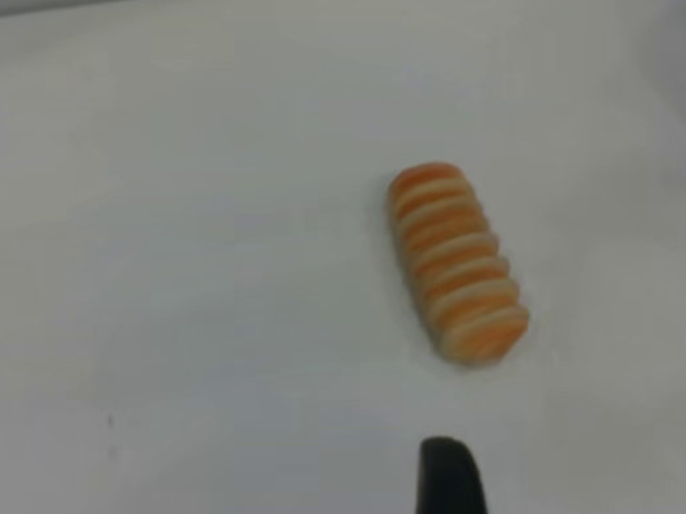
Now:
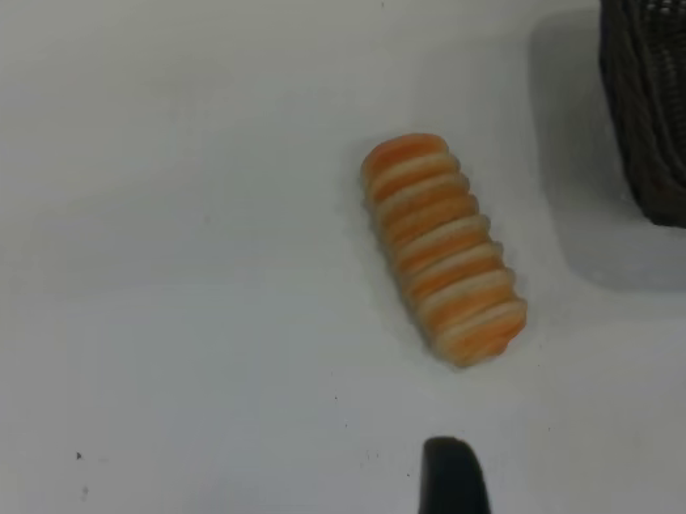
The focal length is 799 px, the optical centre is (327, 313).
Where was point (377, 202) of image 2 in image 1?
[398, 220]
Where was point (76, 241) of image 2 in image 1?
[126, 238]
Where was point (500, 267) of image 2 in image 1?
[506, 277]
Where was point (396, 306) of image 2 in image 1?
[409, 313]
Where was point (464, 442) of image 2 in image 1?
[461, 443]
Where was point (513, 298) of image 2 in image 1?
[517, 305]
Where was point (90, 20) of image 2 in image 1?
[160, 61]
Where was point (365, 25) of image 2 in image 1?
[398, 79]
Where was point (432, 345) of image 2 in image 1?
[439, 345]
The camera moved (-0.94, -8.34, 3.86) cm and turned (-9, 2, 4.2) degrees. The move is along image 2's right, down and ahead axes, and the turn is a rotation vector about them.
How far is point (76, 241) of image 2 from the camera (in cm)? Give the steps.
Same point in image 1: (126, 238)
Lens distortion: small
Without the rotation = (126, 238) rotated by (9, -2, -4.2) degrees = (80, 124)
Parallax in y = 124 - 241 = -117 px
Pixels from centre = 124 - 313 = -189 px
Depth = (focal length · move down - pixels from centre · move ahead) / parallax = (799 · (-8.34) - (-189) · 3.86) / (-117) = (-6663.66 - (-729.54)) / (-117) = -5934.12 / (-117) = 50.7 cm
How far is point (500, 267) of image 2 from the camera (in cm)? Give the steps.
Same point in image 1: (506, 277)
Lens distortion: small
Without the rotation = (506, 277) rotated by (9, -2, -4.2) degrees = (473, 138)
Parallax in y = 138 - 267 = -129 px
Pixels from centre = 138 - 313 = -175 px
Depth = (focal length · move down - pixels from centre · move ahead) / parallax = (799 · (-8.34) - (-175) · 3.86) / (-129) = (-6663.66 - (-675.5)) / (-129) = -5988.16 / (-129) = 46.4 cm
